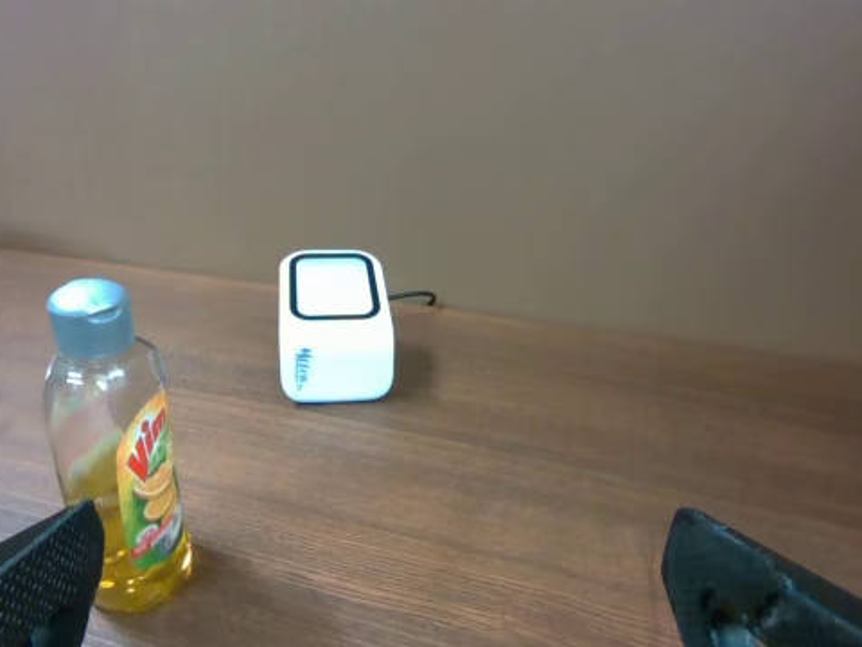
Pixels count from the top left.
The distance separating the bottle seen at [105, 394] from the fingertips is 18.9 cm.
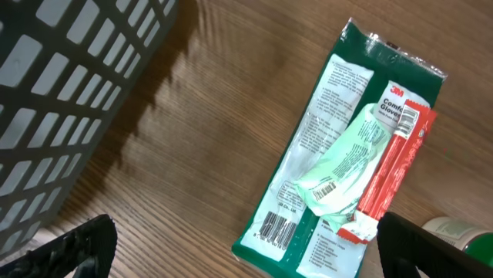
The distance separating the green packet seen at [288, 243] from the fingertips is 19.6 cm.
